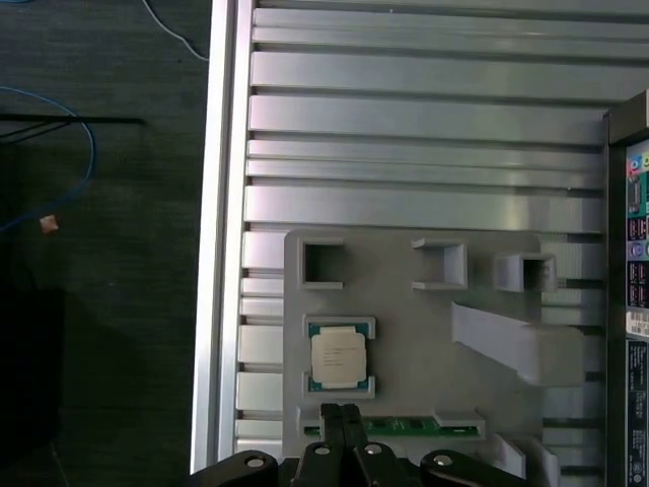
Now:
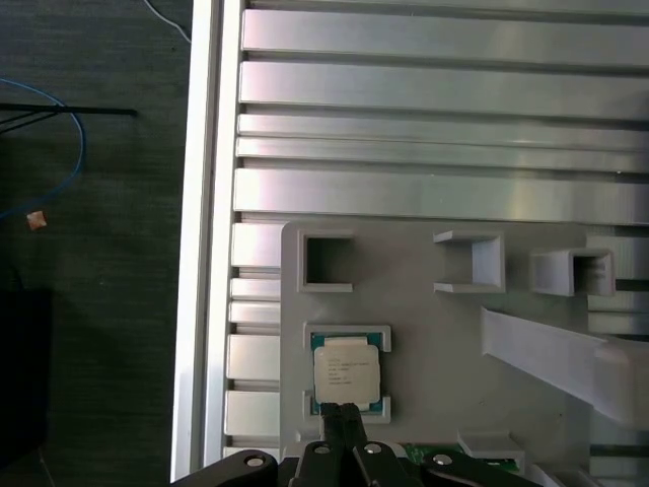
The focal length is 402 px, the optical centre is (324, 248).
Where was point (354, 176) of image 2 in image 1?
[345, 192]
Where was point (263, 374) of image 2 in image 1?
[268, 358]
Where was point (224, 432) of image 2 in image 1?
[236, 407]
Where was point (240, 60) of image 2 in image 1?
[250, 94]
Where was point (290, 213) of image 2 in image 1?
[292, 223]
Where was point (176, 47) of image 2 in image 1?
[182, 59]
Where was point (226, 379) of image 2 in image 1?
[238, 363]
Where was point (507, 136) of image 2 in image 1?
[474, 158]
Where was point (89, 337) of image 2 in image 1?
[99, 335]
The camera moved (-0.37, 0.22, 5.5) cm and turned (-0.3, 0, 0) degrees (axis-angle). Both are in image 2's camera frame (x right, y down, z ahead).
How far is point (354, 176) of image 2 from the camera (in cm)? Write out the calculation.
Match in image 1: (345, 192)
Lens distortion: small
Corrected for the turn = (345, 192) rotated by (0.3, 0, 0) degrees = (345, 190)
Disparity in y = 190 - 176 = 14 px
Pixels from centre = 190 - 248 = -58 px
Depth = (focal length × move down - pixels from centre × move ahead) / disparity = (402 × 0.22 - (-58) × 5.5) / 14 = (88.44 - (-319)) / 14 = 407.44 / 14 = 29.1 cm
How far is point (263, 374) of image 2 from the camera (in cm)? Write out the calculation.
Match in image 1: (268, 358)
Lens distortion: small
Corrected for the turn = (268, 358) rotated by (0.3, 0, 0) degrees = (268, 356)
Disparity in y = 356 - 374 = -18 px
Pixels from centre = 356 - 248 = 108 px
Depth = (focal length × move down - pixels from centre × move ahead) / disparity = (402 × 0.22 - 108 × 5.5) / (-18) = (88.44 - 594) / (-18) = -505.56 / (-18) = 28.1 cm
